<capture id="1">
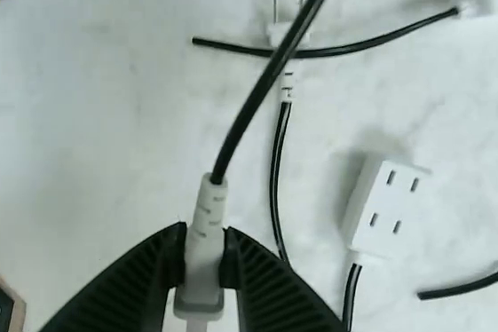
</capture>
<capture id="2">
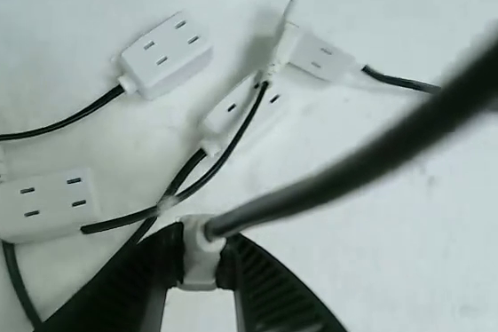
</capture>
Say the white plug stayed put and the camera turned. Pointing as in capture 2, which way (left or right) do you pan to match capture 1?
left

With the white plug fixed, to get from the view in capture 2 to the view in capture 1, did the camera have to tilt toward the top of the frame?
yes

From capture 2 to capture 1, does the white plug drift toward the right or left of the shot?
right

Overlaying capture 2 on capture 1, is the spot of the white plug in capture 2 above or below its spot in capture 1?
above

